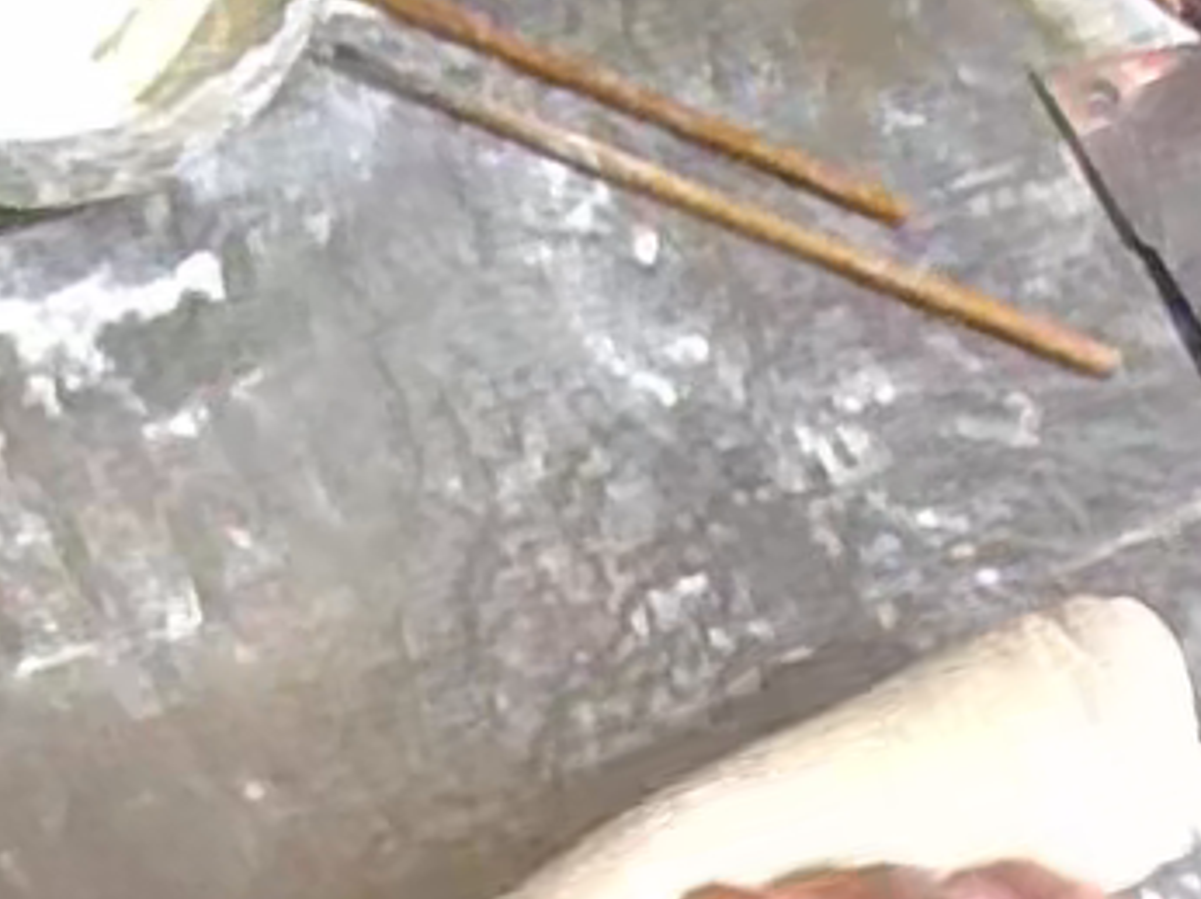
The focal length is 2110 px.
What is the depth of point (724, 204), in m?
0.59
